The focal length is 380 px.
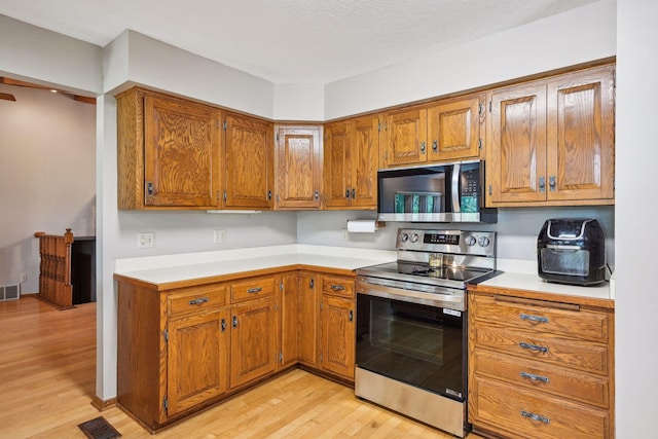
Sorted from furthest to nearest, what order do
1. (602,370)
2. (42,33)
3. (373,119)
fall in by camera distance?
(373,119) → (42,33) → (602,370)

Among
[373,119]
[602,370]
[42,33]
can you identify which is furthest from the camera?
[373,119]

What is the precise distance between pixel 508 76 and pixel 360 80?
1.14 meters

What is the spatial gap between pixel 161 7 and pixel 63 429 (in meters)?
2.50

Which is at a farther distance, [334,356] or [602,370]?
[334,356]

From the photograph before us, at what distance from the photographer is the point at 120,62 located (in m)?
2.37

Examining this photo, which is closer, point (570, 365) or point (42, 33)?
point (570, 365)

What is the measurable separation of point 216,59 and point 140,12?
2.28 ft

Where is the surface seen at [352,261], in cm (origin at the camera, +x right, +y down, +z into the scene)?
(20, 36, 318)

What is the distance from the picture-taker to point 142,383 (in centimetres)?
232

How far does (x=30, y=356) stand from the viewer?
10.9ft

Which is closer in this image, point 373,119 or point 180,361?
point 180,361

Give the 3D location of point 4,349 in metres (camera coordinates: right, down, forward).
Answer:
(-2.99, 1.19, 3.47)

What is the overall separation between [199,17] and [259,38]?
0.40m

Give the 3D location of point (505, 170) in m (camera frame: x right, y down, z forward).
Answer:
(1.10, -0.31, 2.36)

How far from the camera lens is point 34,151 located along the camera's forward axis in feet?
18.7

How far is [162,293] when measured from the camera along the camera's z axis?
2.18 metres

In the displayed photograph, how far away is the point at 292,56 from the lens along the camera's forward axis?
272 cm

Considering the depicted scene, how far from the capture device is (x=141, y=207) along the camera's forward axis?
7.98ft

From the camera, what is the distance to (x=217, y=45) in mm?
2549

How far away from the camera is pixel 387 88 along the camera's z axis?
285 centimetres

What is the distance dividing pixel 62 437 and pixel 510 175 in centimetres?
306

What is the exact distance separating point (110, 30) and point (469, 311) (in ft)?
9.00
